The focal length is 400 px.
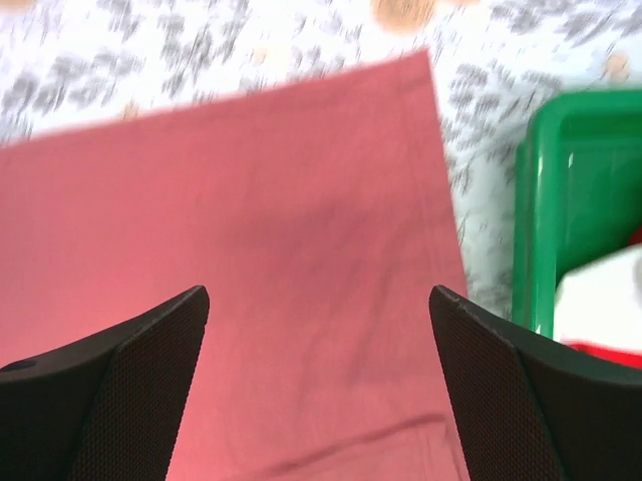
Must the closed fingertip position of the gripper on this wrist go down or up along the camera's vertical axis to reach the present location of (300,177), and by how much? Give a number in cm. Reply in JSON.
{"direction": "up", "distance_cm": 6.4}

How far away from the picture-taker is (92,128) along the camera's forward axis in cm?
26.9

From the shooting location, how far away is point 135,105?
0.265 meters

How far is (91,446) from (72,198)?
0.250 m

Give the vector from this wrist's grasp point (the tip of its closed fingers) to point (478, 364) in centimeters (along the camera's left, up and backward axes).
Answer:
(-4.3, -1.2, 4.6)

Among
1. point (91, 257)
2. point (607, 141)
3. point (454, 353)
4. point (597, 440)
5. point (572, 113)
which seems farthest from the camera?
point (91, 257)

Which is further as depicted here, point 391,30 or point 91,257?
point 91,257

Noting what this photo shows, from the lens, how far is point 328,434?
279mm

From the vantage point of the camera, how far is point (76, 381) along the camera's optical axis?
0.071 metres

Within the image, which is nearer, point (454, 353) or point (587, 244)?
point (454, 353)

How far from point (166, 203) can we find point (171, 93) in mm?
74

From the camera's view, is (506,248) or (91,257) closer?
(506,248)

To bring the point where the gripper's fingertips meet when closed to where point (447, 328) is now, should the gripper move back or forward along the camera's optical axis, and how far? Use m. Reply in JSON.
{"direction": "back", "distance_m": 0.021}

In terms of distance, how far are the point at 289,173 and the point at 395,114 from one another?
0.079 meters

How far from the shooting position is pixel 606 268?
22.4 centimetres

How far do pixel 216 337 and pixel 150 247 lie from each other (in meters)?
0.078

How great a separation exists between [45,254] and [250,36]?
210 mm

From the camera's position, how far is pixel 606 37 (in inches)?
9.41

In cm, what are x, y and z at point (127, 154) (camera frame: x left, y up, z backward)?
(13.3, 6.2, -26.9)

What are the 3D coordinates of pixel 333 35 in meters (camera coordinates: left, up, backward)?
(-0.008, 0.135, -0.251)

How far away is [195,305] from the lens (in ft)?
0.439

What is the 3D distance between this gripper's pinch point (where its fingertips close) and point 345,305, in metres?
0.122

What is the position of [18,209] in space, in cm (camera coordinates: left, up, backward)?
(21.7, 2.5, -27.9)

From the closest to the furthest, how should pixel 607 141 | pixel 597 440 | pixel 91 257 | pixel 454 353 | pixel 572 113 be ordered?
1. pixel 597 440
2. pixel 454 353
3. pixel 572 113
4. pixel 607 141
5. pixel 91 257

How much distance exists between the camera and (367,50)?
25.1cm

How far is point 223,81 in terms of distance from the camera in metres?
0.260

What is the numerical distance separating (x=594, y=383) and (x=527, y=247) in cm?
15.4
